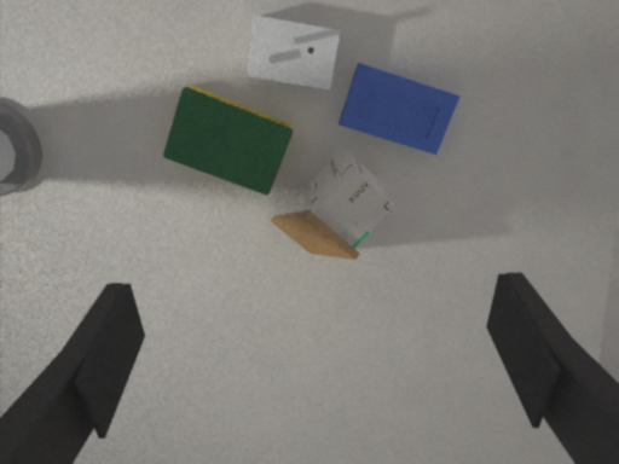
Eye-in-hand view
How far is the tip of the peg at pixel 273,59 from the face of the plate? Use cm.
1.4
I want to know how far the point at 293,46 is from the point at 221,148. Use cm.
11.0
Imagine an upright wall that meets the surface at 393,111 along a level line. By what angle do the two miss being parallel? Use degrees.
90
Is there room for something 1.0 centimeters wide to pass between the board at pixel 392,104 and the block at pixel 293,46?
yes
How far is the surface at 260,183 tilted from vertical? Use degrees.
90
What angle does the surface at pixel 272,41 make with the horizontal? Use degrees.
0
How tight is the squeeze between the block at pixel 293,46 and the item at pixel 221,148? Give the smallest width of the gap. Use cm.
3.0
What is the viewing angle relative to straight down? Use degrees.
22
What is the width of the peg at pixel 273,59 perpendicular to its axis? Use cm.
0.7
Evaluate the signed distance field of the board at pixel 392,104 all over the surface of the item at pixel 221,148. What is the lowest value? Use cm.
4.4
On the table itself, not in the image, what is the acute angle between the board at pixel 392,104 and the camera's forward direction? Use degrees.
69
